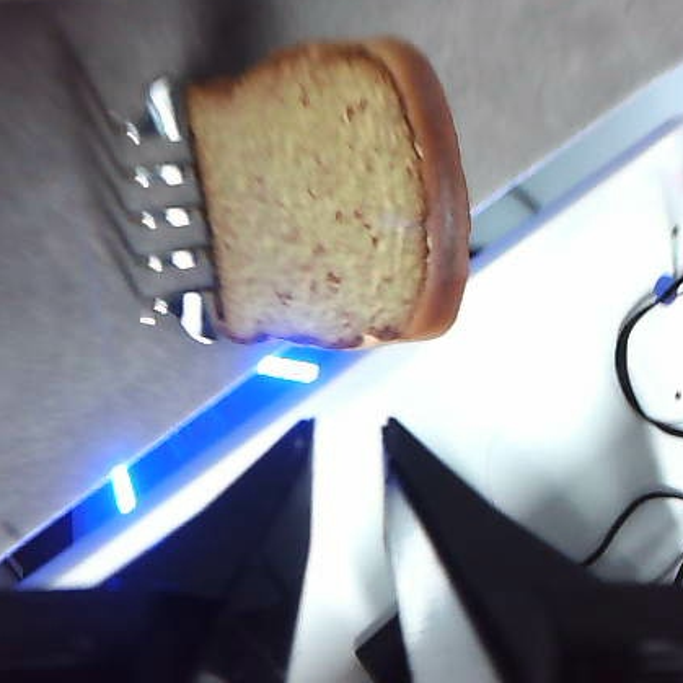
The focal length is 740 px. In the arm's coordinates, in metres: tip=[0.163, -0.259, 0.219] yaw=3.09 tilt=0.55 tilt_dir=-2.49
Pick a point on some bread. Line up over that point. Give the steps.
Bread: at (326, 149)
Going straight down, the gripper lands at: (142, 350)
Offset right in the picture ≈ 0.044 m
Offset up in the picture ≈ 0.074 m
Picture right, in the arm's axes = (cos(yaw), sin(yaw)) = (cos(3.09), sin(3.09)) = (-0.999, 0.052)
Picture up, in the arm's axes = (-sin(yaw), cos(yaw)) = (-0.052, -0.999)
Move = offset right × picture right + offset up × picture up = 0.044 × (-0.999, 0.052) + 0.074 × (-0.052, -0.999) = (-0.048, -0.072) m
New position = tip + move = (0.163, -0.259) + (-0.048, -0.072) = (0.115, -0.331) m
Distance to move = √((-0.048)² + (-0.072)²) = 0.087 m
Lined up already (within 0.02 m)? 0.087 ≥ 0.02, so no
